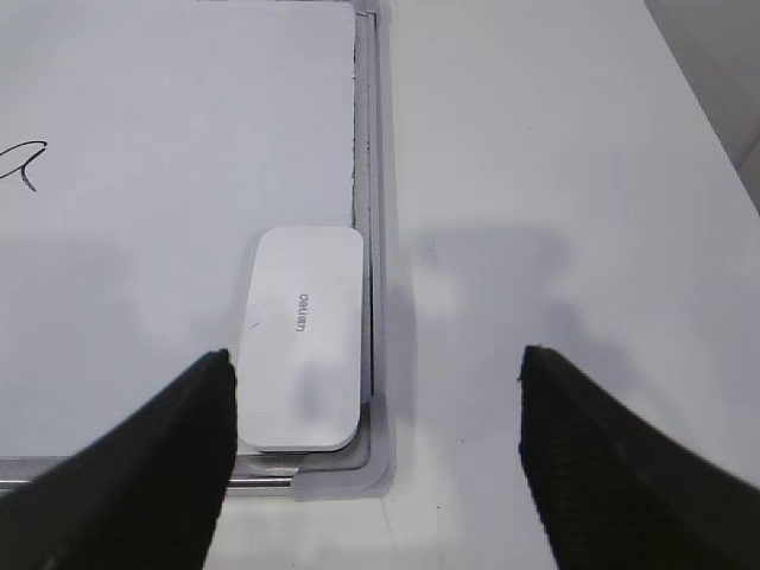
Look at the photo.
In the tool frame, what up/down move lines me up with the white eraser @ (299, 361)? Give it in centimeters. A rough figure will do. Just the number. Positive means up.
-9
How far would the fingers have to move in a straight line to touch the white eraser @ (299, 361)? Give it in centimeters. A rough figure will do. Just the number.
17
